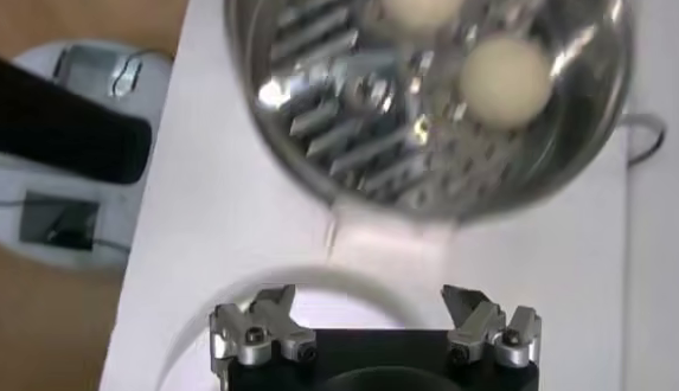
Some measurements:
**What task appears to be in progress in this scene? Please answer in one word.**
Cooking

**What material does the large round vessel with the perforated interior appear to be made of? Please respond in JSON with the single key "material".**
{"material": "metal"}

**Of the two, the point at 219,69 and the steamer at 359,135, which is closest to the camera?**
steamer at 359,135

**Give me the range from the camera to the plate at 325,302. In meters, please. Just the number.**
0.422

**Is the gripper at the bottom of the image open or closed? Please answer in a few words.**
The gripper is open.

